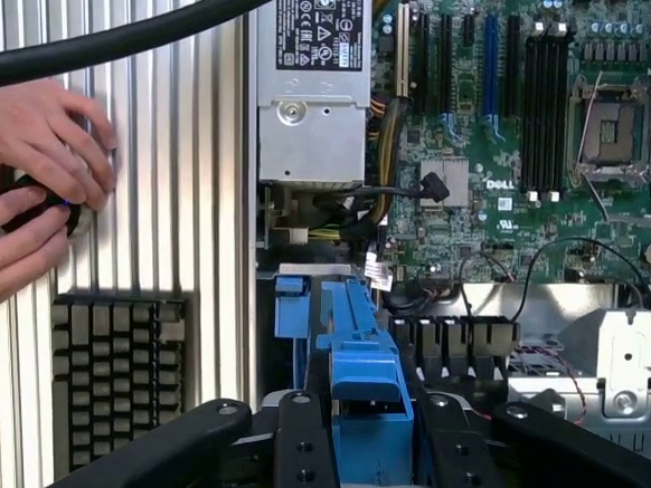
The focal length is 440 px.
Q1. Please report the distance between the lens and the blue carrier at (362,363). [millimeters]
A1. 118 millimeters

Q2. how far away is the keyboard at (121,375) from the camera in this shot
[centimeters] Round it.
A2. 41 centimeters

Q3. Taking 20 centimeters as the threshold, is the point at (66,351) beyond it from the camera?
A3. yes

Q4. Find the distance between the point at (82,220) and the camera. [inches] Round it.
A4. 17 inches

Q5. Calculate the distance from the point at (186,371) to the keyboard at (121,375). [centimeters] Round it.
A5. 6 centimeters

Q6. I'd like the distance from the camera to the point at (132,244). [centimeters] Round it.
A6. 43 centimeters

